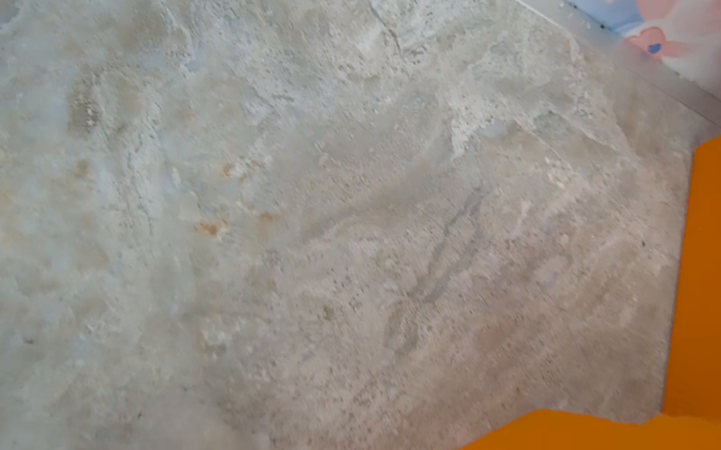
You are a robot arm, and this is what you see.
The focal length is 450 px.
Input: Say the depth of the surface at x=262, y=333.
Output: 0.206 m
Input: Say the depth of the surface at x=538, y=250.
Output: 0.242 m
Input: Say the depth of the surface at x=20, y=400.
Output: 0.185 m
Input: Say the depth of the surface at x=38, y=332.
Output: 0.192 m
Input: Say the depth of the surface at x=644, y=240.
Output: 0.257 m
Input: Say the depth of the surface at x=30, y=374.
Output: 0.188 m
